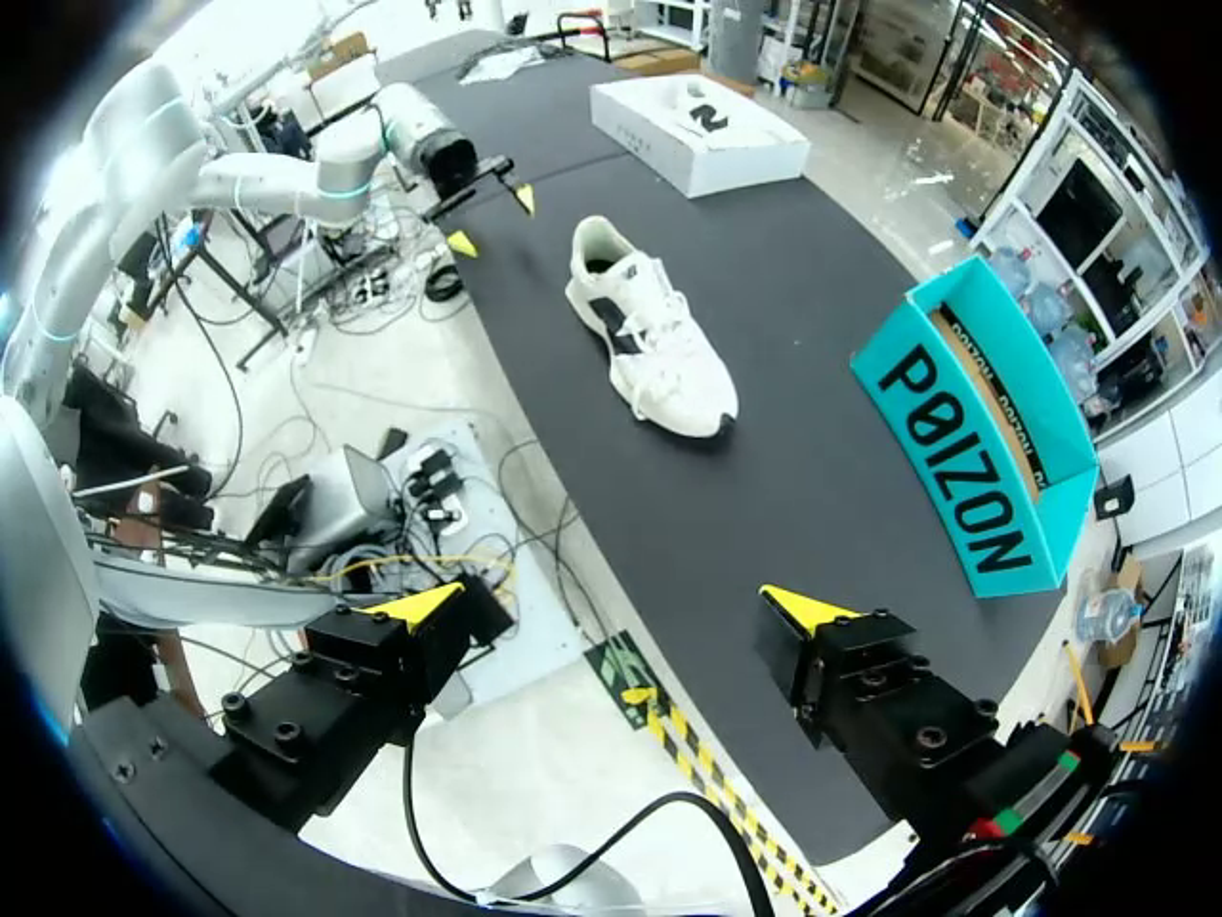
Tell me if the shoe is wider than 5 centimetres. yes
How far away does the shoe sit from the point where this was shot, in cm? 40.8 centimetres
